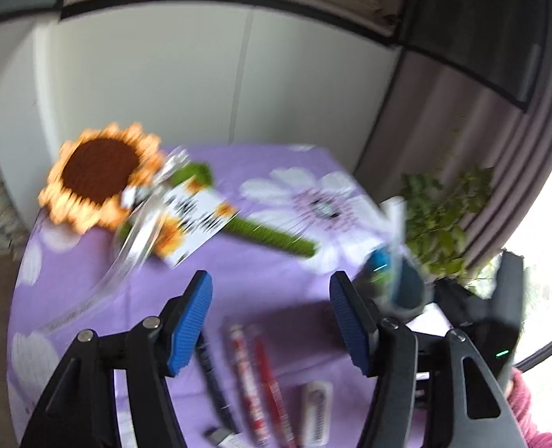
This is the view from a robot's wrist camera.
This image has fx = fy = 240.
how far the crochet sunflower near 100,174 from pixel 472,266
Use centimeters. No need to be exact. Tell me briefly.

About 92 centimeters.

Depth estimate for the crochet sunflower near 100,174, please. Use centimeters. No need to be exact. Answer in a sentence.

I'd say 25 centimeters.

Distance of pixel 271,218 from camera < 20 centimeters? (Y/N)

N

